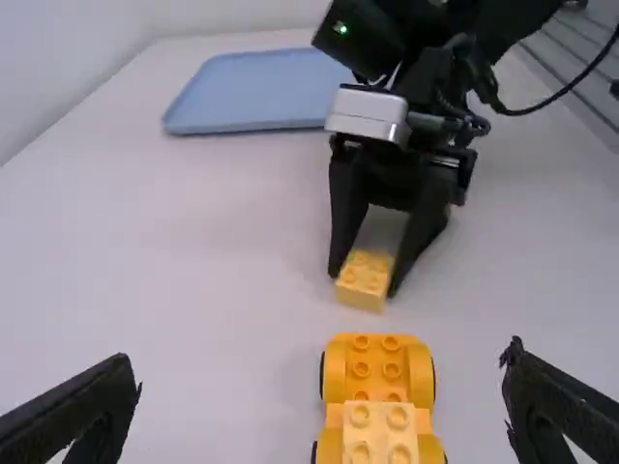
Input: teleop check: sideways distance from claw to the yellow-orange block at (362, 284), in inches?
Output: Right 1.1 inches.
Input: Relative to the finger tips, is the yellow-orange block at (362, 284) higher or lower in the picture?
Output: Higher.
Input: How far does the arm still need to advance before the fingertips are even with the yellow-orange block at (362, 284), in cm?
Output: 14.1 centimeters.
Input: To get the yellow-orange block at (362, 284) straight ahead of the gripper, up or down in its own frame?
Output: Down.
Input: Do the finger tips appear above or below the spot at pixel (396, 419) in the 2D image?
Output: Above.
